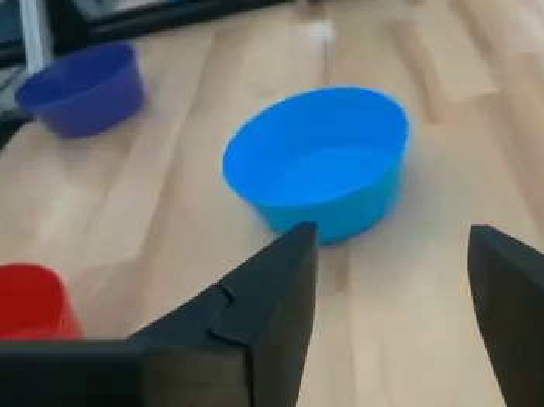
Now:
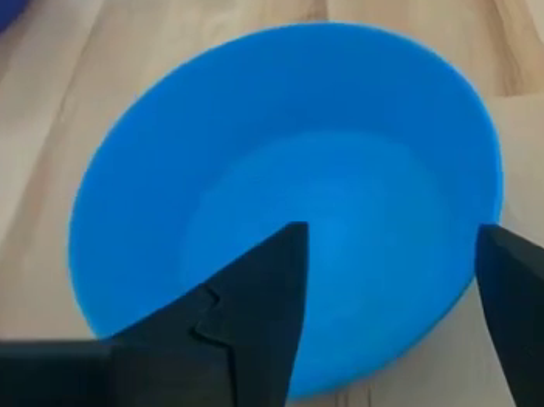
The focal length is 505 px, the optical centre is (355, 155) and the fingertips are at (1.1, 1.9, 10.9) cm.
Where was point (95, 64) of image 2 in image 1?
[193, 130]
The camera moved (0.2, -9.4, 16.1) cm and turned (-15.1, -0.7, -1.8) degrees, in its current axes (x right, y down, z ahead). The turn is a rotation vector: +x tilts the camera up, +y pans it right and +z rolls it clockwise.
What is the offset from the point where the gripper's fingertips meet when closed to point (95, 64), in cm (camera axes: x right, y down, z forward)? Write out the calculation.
Same point in image 1: (193, 130)
Lens distortion: small
Corrected for the turn = (193, 130) rotated by (15.1, 0.7, 1.8) degrees = (195, -13)
Disparity in x = 195 - 95 = 100 px
Pixels from centre = 195 - 355 = -160 px
Depth = (focal length * move right - pixels from centre * move ahead) / disparity = (505 * 0.2 - (-160) * 16.1) / 100 = (101 - (-2576)) / 100 = 2677 / 100 = 26.8 cm
Right of the camera = (x - centre x) * depth / focal length = (95 - 355) * 26.8 / 505 = -13.8 cm
Down from the camera = (y - centre y) * depth / focal length = (64 - 155) * 26.8 / 505 = -4.8 cm
Offset = (right, down, depth) - fingertips = (-13.8, -4.8, 26.8) - (1.1, 1.9, 10.9) = (-14.9, -6.7, 15.9) cm
If I closed now, would that point be between the fingertips? no
